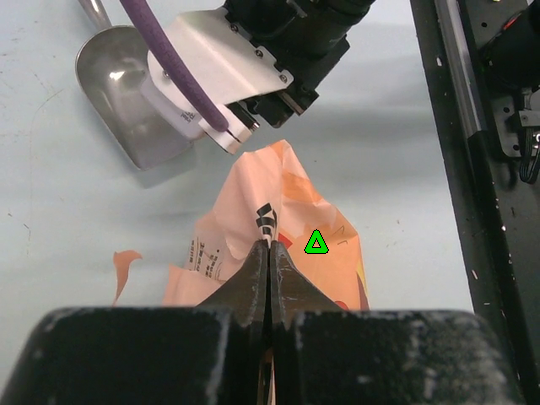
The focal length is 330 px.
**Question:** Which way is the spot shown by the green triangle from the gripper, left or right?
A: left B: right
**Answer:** B

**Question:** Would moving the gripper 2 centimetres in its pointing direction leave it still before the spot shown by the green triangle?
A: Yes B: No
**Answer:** A

